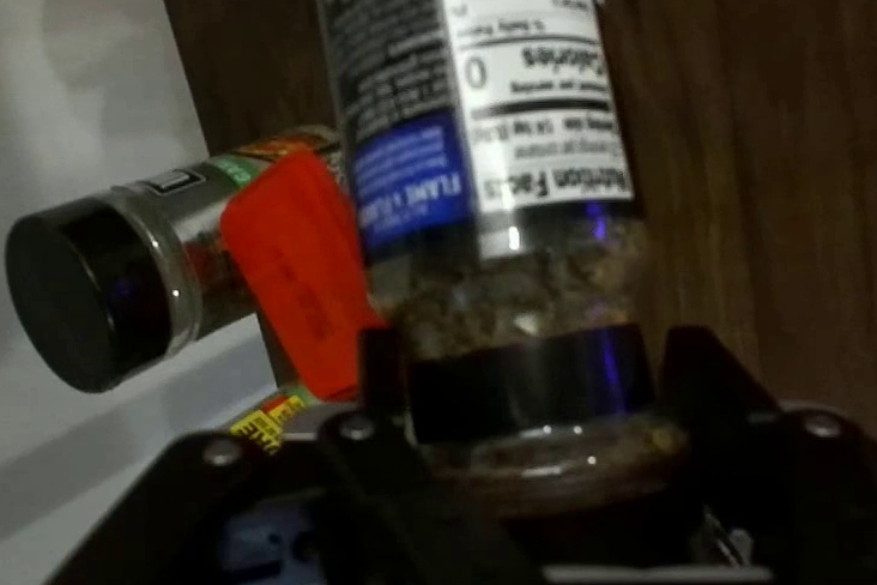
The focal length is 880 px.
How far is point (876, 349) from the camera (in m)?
0.23
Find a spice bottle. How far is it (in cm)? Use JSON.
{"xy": [484, 146], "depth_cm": 13.7}
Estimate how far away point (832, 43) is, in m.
0.21
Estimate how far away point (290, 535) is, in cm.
11.5
